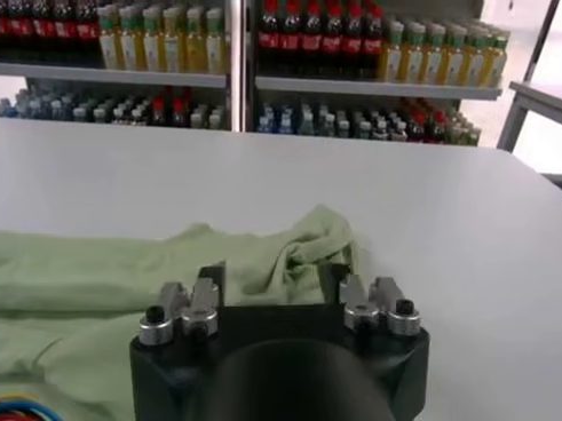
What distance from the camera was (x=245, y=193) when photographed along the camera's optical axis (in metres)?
0.42

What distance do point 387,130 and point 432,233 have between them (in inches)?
43.57

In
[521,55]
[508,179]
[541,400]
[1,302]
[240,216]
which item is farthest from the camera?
[521,55]

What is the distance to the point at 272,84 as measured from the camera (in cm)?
129.8

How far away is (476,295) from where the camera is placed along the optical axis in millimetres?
296

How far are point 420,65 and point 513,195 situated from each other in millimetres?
997

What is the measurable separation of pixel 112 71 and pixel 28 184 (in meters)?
1.02

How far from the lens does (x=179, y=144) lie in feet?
1.78

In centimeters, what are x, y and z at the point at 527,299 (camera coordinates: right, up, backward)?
(19.5, -7.0, -29.5)

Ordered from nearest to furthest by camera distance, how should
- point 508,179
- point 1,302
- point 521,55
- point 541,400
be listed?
point 541,400
point 1,302
point 508,179
point 521,55

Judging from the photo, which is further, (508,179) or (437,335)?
(508,179)

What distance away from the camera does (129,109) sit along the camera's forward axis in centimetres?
144.8

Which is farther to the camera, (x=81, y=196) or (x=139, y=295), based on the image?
(x=81, y=196)

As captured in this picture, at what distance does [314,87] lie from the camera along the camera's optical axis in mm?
1308

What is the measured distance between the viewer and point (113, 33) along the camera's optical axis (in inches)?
49.57

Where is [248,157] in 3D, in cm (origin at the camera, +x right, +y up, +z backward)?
(-4.4, 7.3, -51.7)

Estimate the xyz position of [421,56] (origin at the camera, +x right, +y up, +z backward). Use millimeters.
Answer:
(483, 528, -1282)

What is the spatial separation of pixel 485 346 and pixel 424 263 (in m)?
0.09

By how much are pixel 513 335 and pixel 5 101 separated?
1.71 metres

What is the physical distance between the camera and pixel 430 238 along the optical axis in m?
0.36

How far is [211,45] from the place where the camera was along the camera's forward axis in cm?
127.6
